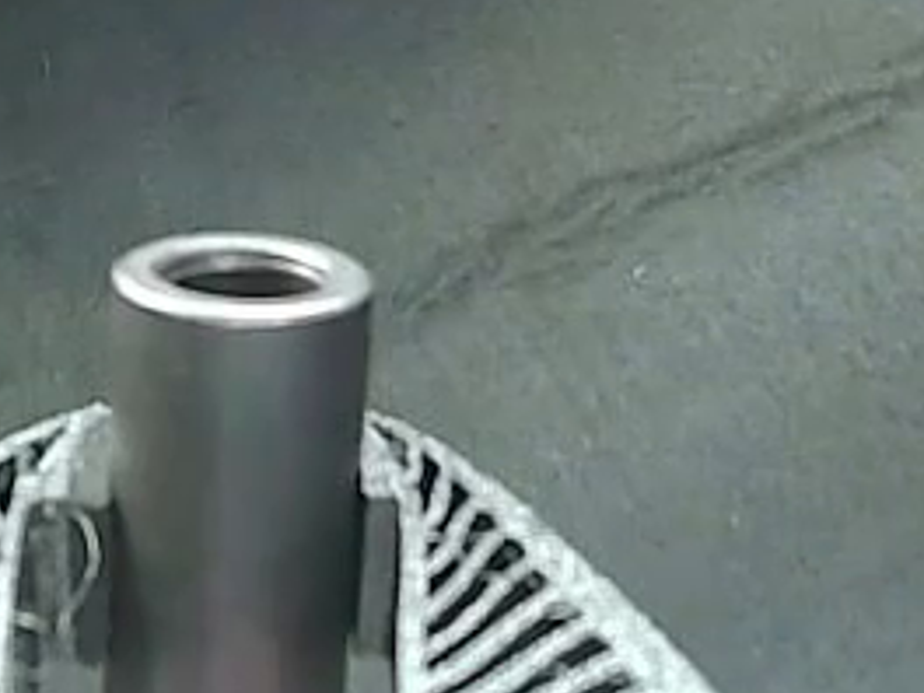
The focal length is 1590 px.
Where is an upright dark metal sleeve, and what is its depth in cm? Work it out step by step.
Pixel: (239, 498)
Edge pixels: (118, 497), (363, 500)
Size in pixels = √((363 - 118)² + (500 - 497)²) = 245 px
Real size ≈ 1.9 cm
Depth = focal length × real size / size in pixels = 1590 × 1.9 / 245 = 12.3 cm
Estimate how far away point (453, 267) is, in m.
0.315
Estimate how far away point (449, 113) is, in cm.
34.2
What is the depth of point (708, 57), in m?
0.343
